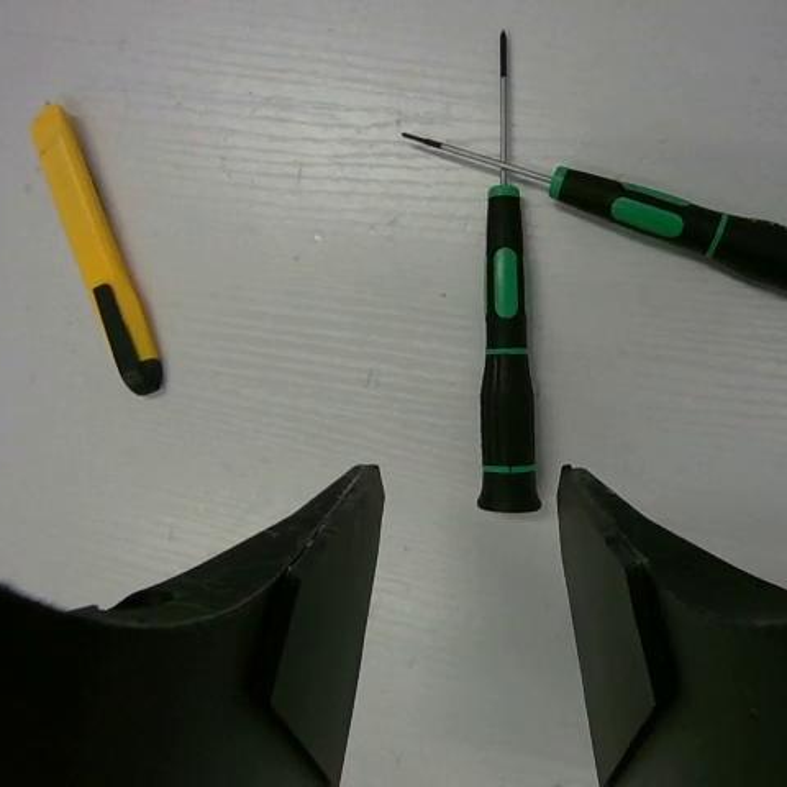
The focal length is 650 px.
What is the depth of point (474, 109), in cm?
19.8
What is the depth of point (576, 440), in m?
0.199
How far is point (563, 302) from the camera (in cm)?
19.8
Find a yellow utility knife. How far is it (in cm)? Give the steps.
Pixel: (66, 171)
Edges: (42, 111), (151, 393)
Size in pixels = sqrt((151 - 42)^2 + (393 - 111)^2) = 302 px
Real size ≈ 10.1 cm
Distance = focal length * real size / size in pixels = 650 * 10.1 / 302 = 21.7 cm
